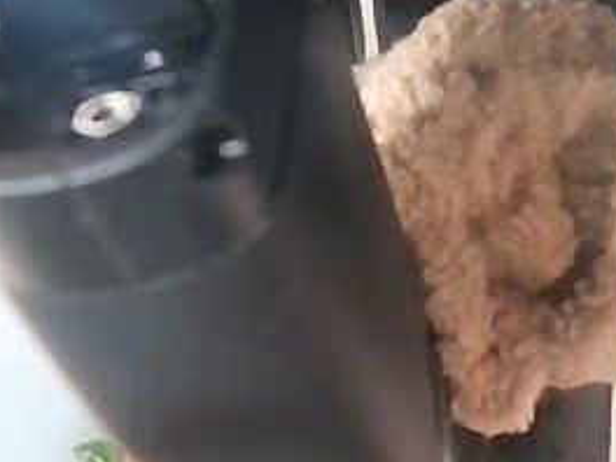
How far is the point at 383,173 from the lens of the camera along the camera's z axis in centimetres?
7.9

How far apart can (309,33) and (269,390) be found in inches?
1.37

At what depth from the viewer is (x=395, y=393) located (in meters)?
0.081

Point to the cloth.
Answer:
(556,190)

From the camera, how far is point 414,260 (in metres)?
0.084

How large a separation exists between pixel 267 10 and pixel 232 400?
0.037m

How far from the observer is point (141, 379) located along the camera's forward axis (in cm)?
7.1

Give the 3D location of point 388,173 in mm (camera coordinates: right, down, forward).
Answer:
(10, -7, 85)

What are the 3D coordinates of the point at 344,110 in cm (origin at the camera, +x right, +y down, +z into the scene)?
(0.4, -1.2, 7.0)

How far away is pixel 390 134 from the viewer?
0.085m

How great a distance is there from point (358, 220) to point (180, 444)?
28 millimetres

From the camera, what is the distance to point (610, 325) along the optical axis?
0.082 meters

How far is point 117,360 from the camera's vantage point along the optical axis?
69 millimetres

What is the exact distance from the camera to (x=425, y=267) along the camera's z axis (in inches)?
3.38
